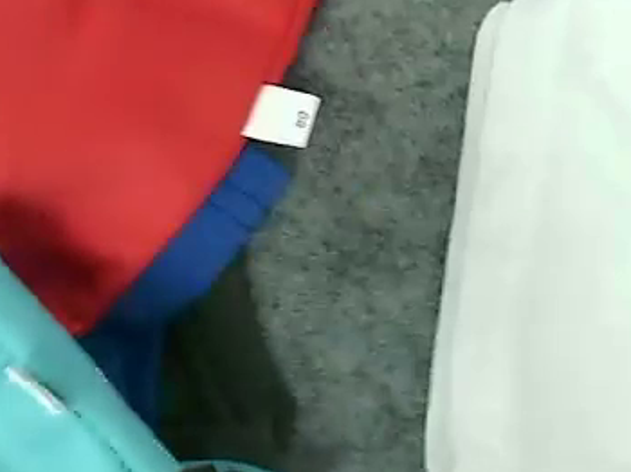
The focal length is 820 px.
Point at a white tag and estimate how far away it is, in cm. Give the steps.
Position in the image: (282, 118)
Opposite edges: (253, 109), (313, 124)
Apparent size = sqrt((313 - 253)^2 + (124 - 109)^2) = 62 px
Physical size: about 1.5 cm
Distance = focal length * physical size / apparent size = 820 * 1.5 / 62 = 19.8 cm
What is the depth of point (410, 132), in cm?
20.6
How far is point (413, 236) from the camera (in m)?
0.207
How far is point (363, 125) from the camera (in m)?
0.206
